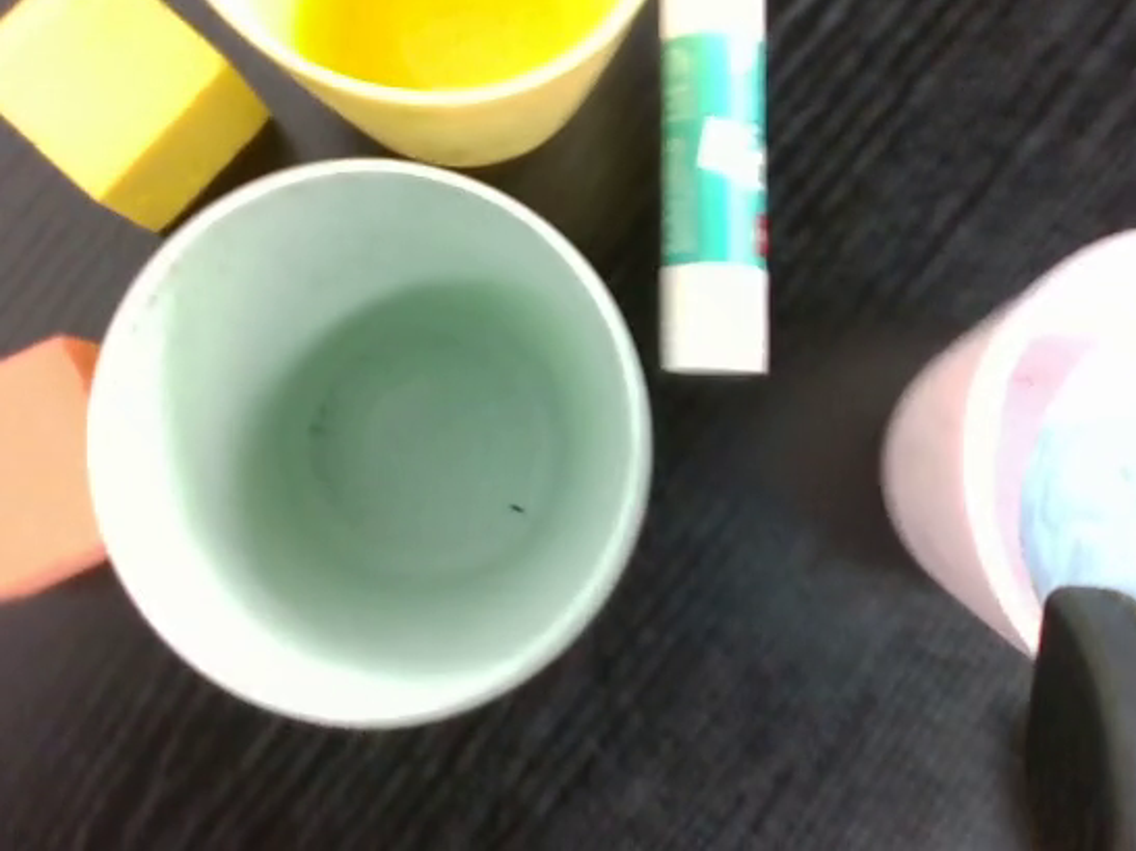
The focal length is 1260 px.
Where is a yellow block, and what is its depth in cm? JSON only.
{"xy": [121, 94], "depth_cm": 22.9}
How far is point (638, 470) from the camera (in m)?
0.167
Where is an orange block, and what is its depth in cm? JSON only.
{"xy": [48, 528], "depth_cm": 21.7}
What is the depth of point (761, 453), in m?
0.277
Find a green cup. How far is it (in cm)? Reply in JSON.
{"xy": [370, 414], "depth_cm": 24.5}
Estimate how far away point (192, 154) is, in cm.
24.9
